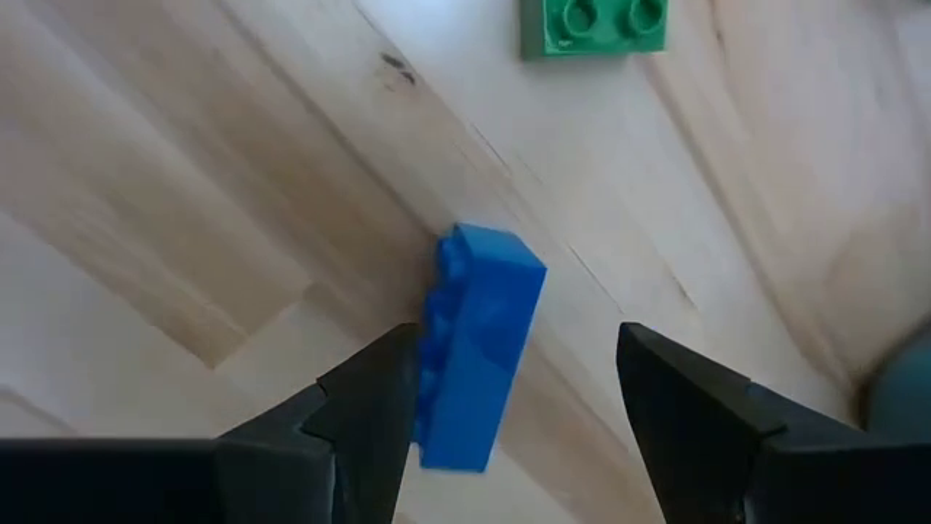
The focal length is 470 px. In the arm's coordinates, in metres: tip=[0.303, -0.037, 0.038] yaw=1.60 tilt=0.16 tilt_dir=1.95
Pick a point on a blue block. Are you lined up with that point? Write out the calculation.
Blue block: pixel (477, 350)
Going straight down, the gripper lands at: (504, 323)
Error right in the image ≈ -0.007 m
Error up in the image ≈ -0.007 m
Image right, in the arm's axes = (cos(yaw), sin(yaw)) = (cos(1.60), sin(1.60)) = (-0.029, 1.000)
Image up, in the arm's axes = (-sin(yaw), cos(yaw)) = (-1.000, -0.029)
Move = error right * image right + error up * image up = -0.007 * (-0.029, 1.000) + (-0.007) * (-1.000, -0.029) = (0.007, -0.007) m
Target = tip + move = (0.303, -0.037) + (0.007, -0.007) = (0.310, -0.044) m
Length of the move = sqrt(0.007^2 + (-0.007)^2) = 0.010 m
Lined up (within 0.02 m)? 0.010 < 0.02, so yes
